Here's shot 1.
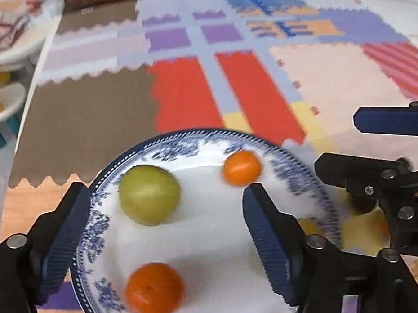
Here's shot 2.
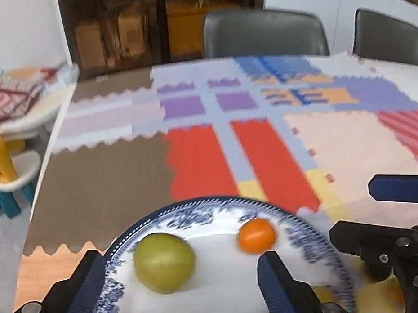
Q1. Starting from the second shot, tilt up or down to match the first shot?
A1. down

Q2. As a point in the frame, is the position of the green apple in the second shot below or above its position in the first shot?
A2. below

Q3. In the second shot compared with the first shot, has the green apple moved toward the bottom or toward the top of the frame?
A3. toward the bottom

